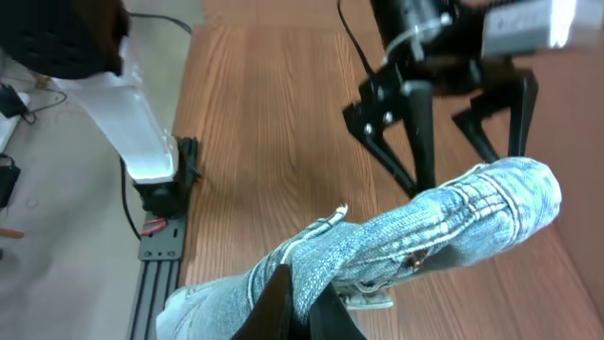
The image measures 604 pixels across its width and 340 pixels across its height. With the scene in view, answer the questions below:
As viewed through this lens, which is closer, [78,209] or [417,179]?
[417,179]

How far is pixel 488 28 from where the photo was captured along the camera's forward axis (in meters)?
0.177

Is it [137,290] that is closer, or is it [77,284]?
[137,290]

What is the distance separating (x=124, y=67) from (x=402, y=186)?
25.5 cm

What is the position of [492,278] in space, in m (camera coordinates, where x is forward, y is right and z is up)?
(0.573, 0.354, -0.202)

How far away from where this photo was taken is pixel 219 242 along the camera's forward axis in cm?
55.0

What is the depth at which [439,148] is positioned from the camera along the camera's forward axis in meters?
0.716

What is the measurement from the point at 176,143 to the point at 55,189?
1.437 metres

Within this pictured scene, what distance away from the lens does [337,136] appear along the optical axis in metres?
0.698

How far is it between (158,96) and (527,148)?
1.886 m

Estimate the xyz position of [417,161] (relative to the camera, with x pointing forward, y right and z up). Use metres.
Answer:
(0.194, 0.073, 0.005)

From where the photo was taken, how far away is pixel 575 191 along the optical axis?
61.0 centimetres

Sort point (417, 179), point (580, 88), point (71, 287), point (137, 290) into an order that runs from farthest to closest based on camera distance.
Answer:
point (71, 287), point (580, 88), point (137, 290), point (417, 179)

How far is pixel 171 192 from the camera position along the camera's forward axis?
1.534 ft

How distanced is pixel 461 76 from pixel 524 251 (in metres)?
0.558

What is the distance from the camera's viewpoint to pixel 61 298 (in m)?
1.215

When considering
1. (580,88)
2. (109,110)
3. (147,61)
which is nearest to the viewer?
(109,110)

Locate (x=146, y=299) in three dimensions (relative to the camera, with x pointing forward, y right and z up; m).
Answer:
(0.469, -0.239, -0.199)

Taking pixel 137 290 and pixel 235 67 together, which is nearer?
pixel 137 290

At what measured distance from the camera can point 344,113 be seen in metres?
0.230

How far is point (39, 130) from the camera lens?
160.6 cm

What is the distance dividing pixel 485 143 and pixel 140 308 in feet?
1.656

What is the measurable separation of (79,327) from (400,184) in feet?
4.784
